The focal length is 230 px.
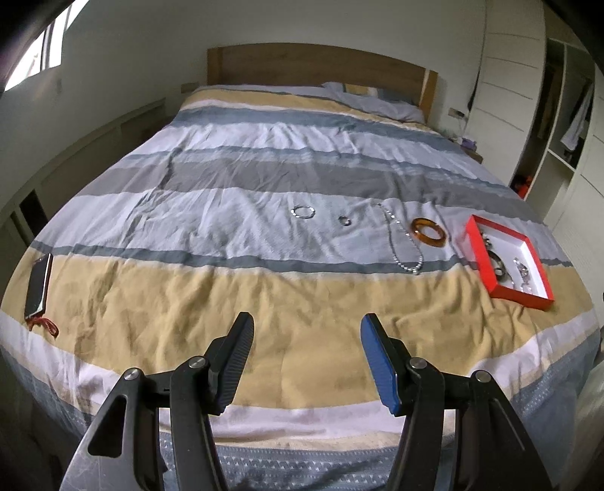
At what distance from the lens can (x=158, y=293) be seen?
0.260m

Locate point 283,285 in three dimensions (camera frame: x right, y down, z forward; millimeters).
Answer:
(-30, 36, 294)

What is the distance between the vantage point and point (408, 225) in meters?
0.416

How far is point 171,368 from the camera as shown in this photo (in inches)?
7.82

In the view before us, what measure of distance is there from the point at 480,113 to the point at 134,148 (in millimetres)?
2897

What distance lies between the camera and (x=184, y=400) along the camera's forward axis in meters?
0.053

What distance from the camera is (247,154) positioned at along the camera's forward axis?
58.2 centimetres

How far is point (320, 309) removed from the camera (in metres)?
0.273

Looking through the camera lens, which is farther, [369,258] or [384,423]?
[369,258]

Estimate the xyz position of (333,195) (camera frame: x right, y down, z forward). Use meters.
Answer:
(0.054, -0.125, 0.456)

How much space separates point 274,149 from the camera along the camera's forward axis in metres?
0.621

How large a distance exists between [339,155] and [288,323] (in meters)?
0.534

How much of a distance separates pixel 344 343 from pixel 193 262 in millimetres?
228

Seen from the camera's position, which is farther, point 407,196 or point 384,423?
point 407,196

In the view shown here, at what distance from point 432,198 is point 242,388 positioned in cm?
55.7

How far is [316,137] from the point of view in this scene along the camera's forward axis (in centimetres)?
74.5

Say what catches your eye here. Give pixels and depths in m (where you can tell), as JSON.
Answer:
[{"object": "small ring", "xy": [344, 221]}, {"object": "bead necklace", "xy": [403, 247]}, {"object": "red strap", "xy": [48, 325]}, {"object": "thin silver bracelet", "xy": [303, 212]}, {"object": "amber bangle", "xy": [428, 232]}, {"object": "red box", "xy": [480, 253], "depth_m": 0.361}]

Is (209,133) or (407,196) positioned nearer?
(407,196)
